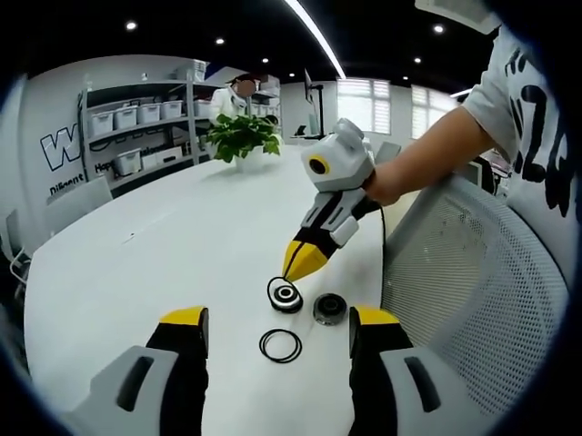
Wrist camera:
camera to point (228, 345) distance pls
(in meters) About 0.190 m.
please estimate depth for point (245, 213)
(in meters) About 0.508 m.
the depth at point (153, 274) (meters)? About 0.294 m.
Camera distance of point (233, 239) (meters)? About 0.396 m.
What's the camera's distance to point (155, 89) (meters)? About 1.617 m.
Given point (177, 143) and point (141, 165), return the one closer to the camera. Point (141, 165).
